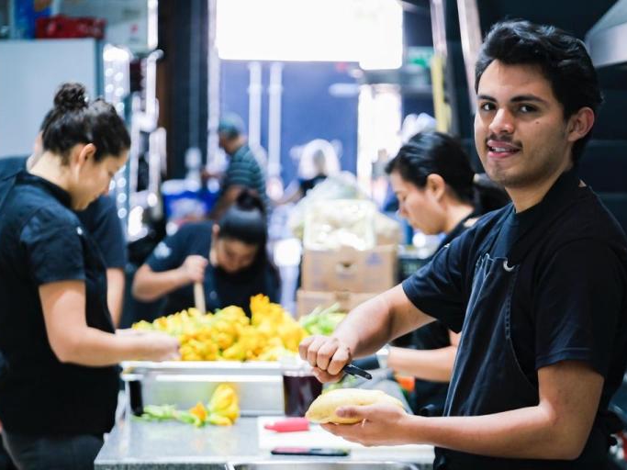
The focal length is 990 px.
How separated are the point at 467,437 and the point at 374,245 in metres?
3.18

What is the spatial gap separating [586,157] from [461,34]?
1476 millimetres

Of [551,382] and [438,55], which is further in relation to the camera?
[438,55]

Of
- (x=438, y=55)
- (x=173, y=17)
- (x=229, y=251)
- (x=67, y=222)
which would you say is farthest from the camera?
(x=173, y=17)

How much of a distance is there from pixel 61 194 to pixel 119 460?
82cm

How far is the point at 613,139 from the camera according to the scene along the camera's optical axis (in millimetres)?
6331

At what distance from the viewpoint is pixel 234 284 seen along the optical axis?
16.1ft

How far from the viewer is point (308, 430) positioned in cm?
305

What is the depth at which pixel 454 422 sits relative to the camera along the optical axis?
1.83 m

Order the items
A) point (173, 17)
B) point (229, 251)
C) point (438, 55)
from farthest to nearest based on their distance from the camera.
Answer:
point (173, 17), point (438, 55), point (229, 251)

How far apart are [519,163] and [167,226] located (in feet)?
23.2

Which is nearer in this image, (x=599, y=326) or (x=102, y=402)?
(x=599, y=326)

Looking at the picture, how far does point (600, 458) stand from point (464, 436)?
294mm

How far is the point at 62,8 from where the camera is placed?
18.9ft

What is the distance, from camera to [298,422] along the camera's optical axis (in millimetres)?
3048

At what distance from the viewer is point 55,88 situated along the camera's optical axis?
530 centimetres

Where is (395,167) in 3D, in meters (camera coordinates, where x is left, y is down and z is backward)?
(-0.29, -0.24, -3.48)

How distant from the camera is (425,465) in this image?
109 inches

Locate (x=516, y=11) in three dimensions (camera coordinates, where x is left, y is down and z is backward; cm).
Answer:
(-142, -156, -694)

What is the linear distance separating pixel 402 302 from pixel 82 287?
1.09 metres

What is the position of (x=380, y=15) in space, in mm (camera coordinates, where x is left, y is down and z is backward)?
(-750, -2459, -11115)

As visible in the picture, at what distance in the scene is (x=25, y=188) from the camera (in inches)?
118

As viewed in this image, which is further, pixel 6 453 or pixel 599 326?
pixel 6 453
